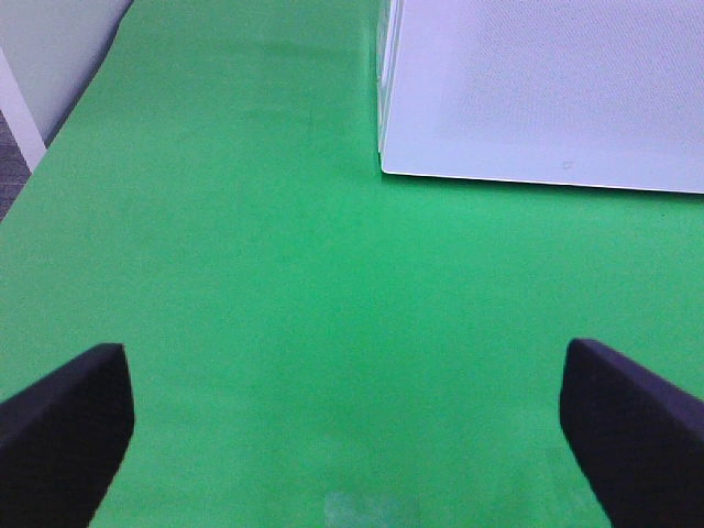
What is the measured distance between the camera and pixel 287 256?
477 millimetres

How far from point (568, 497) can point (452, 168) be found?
0.981 feet

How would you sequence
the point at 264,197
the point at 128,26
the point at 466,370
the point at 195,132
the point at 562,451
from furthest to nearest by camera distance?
the point at 128,26, the point at 195,132, the point at 264,197, the point at 466,370, the point at 562,451

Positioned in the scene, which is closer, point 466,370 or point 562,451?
point 562,451

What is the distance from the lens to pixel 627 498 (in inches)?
3.89

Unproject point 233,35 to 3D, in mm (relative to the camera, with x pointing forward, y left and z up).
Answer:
(723, 154, 270)

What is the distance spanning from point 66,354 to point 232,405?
13.2cm

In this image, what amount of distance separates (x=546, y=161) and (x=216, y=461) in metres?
0.391

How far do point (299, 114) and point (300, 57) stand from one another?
12.1 centimetres

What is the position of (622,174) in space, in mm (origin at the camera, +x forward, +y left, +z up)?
(533, -265, 64)

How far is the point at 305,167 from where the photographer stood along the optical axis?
555 mm

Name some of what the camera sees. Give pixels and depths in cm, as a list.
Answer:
- white slanting strip (22, 110): 55.3 cm
- light grey panel (66, 50): 61.4 cm

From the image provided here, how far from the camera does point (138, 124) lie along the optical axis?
0.590 metres

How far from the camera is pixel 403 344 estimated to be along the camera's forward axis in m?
0.423

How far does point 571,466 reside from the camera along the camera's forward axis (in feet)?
1.200

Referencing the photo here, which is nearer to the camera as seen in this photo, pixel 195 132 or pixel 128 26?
pixel 195 132

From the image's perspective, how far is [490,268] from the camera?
476 mm

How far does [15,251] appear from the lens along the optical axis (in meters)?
0.467
